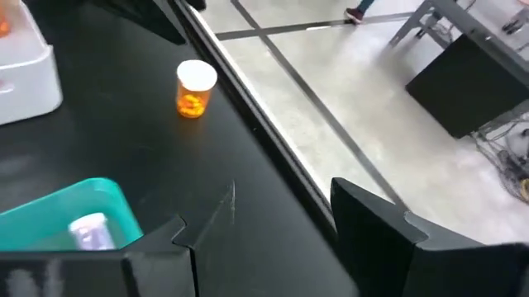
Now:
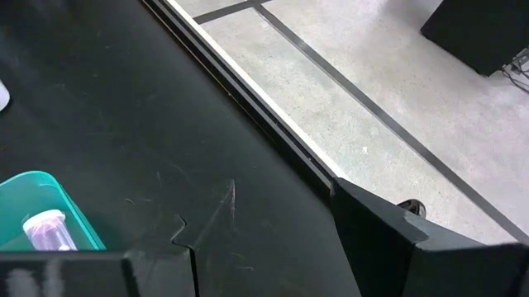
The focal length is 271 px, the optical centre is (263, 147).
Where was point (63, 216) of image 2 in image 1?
[106, 219]
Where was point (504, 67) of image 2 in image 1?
[472, 133]
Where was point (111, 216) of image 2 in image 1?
[140, 225]
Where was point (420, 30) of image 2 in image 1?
[405, 86]
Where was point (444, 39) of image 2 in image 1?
[424, 99]
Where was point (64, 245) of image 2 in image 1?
[104, 245]
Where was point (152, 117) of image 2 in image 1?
[184, 139]
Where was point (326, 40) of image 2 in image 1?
[322, 80]
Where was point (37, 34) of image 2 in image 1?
[88, 43]
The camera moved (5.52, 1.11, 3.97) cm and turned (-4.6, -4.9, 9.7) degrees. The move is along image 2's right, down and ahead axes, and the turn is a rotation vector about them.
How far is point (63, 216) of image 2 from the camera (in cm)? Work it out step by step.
Same point in image 1: (106, 219)
Lens distortion: small
Corrected for the turn = (106, 219) rotated by (4.6, 4.9, -9.7) degrees = (150, 216)
Shift in x = 150 - 63 = 87 px
Pixels from centre = 150 - 263 = -113 px
Depth = (focal length · move right - pixels from centre · move ahead) / shift = (271 · 5.52 - (-113) · 3.97) / 87 = (1495.92 - (-448.61)) / 87 = 1944.53 / 87 = 22.4 cm
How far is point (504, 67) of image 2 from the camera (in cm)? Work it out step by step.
Same point in image 1: (472, 133)
Lens distortion: small
Corrected for the turn = (472, 133) rotated by (4.6, 4.9, -9.7) degrees = (507, 69)
Shift in x = 507 - 504 = 3 px, too small to triangulate
Estimated depth ≈ 199.9 cm
